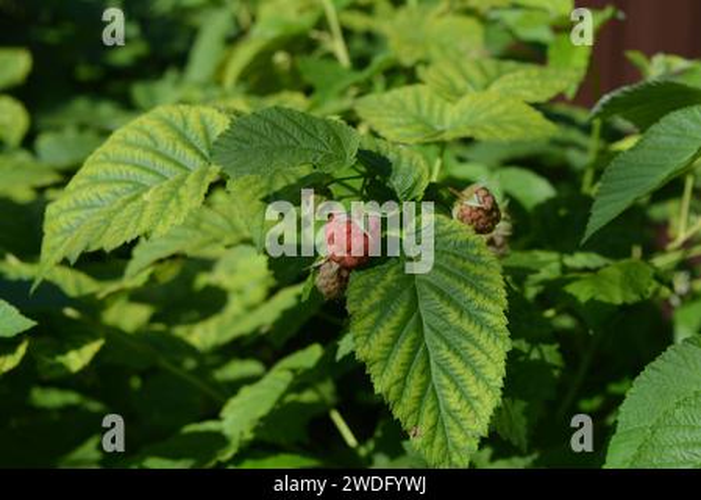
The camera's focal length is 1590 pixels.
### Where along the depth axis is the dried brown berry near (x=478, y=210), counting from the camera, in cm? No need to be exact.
48 cm

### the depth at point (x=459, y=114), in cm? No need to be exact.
56 cm

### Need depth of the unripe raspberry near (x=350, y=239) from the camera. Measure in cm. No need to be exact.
45 cm

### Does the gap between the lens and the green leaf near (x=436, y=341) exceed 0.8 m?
No

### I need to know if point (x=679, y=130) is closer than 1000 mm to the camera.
Yes

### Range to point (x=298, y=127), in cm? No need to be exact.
47 cm

